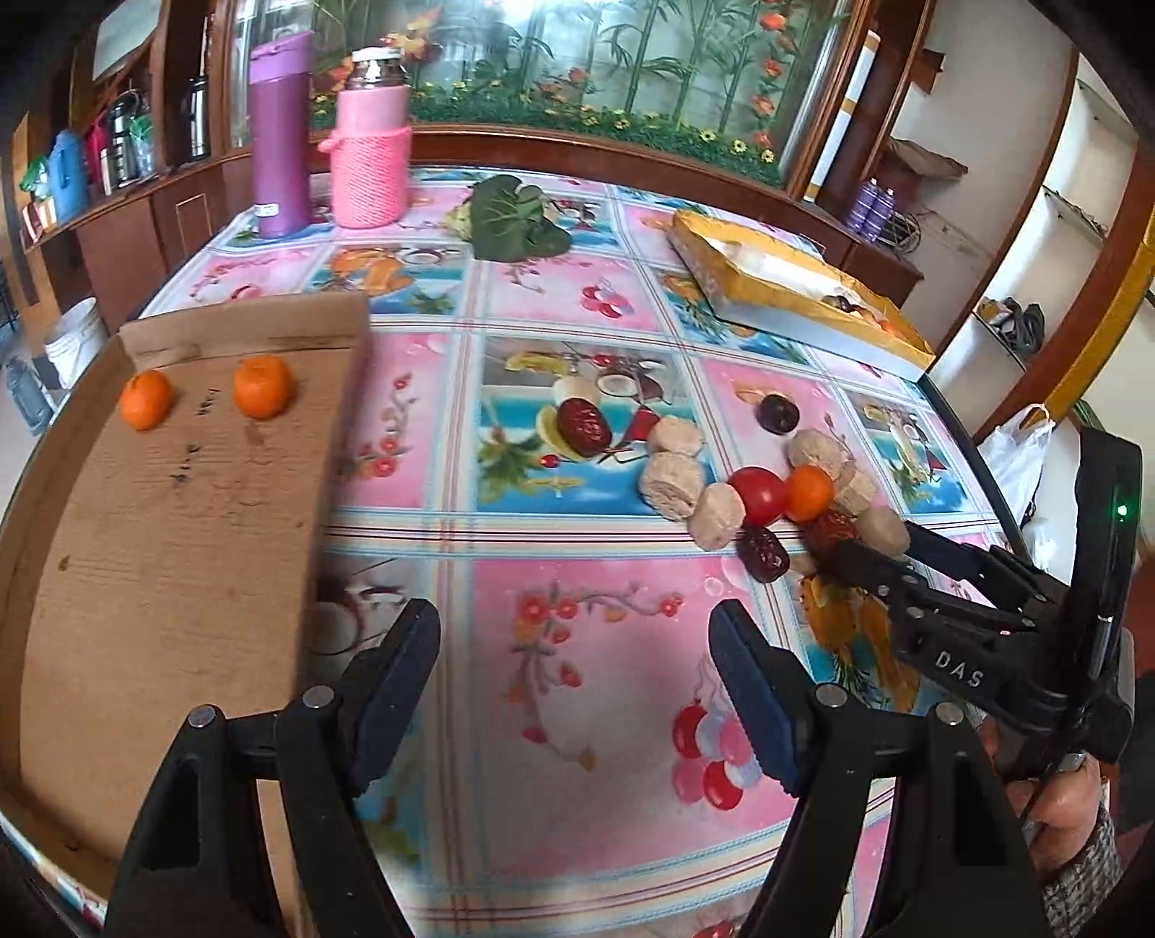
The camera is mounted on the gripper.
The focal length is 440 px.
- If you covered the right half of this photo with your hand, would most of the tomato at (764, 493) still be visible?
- no
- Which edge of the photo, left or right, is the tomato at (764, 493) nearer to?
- right
